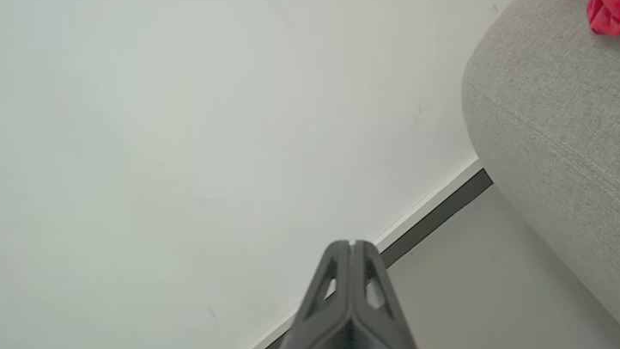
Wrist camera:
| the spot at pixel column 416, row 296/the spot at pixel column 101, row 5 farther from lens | the spot at pixel column 416, row 296 |
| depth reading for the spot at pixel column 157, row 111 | 69.1 cm |
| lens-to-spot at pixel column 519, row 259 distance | 62.2 cm |
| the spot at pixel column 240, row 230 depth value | 79.5 cm |
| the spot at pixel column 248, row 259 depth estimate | 82.5 cm |
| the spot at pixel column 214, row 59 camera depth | 66.1 cm |
